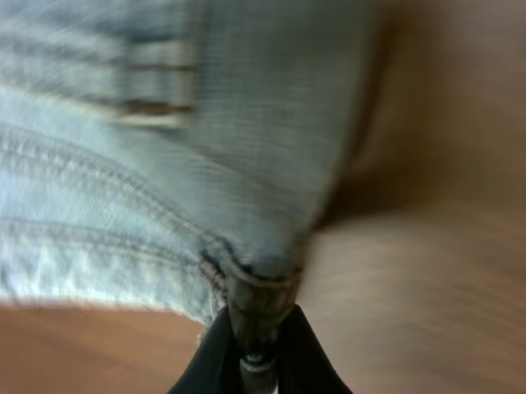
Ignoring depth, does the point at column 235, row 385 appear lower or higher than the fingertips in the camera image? Lower
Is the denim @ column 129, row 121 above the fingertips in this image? Yes
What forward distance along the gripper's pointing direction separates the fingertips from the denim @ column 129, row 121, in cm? 5.2 centimeters
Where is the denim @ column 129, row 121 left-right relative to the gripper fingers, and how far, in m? Left 0.045 meters
